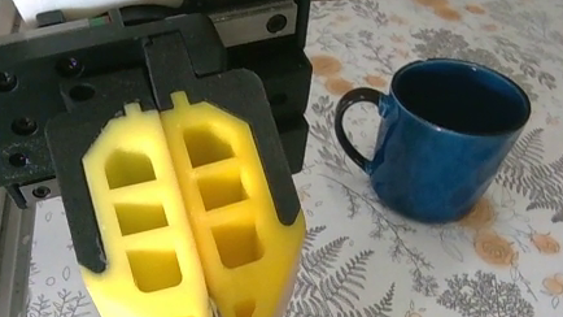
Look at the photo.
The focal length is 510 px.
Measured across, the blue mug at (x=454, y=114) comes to 10.4 centimetres.
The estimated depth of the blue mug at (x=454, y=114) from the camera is 37.6 centimetres.
